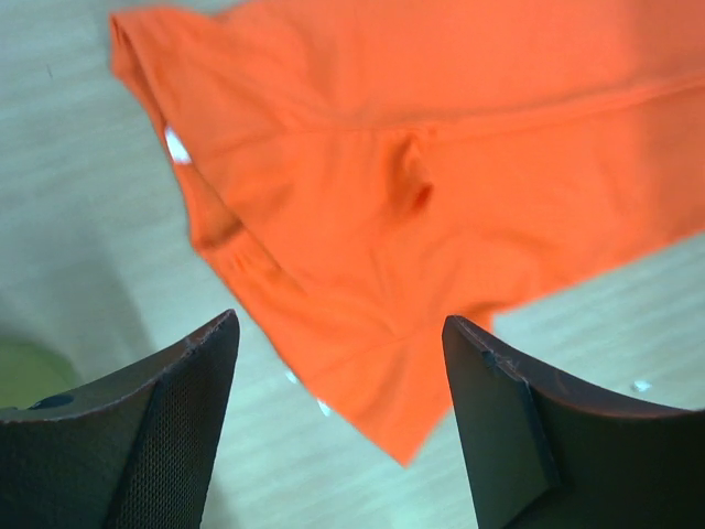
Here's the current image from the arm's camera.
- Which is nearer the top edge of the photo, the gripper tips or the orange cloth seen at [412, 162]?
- The orange cloth seen at [412, 162]
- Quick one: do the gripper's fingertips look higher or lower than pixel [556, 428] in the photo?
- Higher
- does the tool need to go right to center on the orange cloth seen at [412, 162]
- Yes
